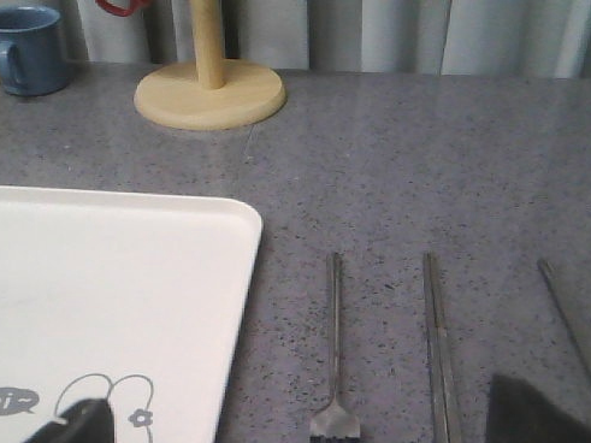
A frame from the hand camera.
tool tip to the fork seen at (336,427) = 7.2in
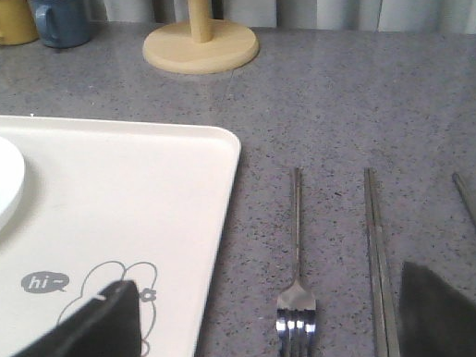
tool tip to the tray seen at (124,200) = 11.0in
